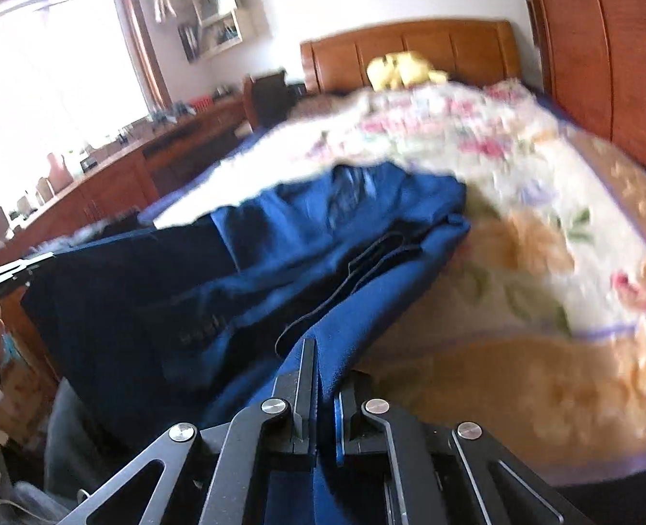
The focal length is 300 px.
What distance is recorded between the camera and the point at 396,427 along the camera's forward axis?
0.067 meters

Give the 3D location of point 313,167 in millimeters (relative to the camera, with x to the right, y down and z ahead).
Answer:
(-27, -265, 796)

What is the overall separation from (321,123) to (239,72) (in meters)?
1.289

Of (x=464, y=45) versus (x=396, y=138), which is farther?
(x=464, y=45)

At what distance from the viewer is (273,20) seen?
1.598 metres

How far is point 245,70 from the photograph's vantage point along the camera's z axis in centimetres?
193.2

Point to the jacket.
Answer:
[276,257]

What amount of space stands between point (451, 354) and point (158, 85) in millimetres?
2260

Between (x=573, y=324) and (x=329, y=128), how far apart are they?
1.135m

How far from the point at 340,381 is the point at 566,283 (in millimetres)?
360

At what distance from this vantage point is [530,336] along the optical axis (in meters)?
0.242

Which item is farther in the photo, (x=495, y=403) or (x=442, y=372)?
(x=442, y=372)

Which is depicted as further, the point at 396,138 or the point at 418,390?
the point at 396,138

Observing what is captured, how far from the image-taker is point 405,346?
27.8 cm

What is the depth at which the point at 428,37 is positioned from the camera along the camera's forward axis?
134.5cm

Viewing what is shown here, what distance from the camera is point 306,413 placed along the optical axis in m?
0.075

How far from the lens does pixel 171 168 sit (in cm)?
145.6

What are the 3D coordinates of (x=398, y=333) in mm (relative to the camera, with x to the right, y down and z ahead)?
(78, 73, 291)
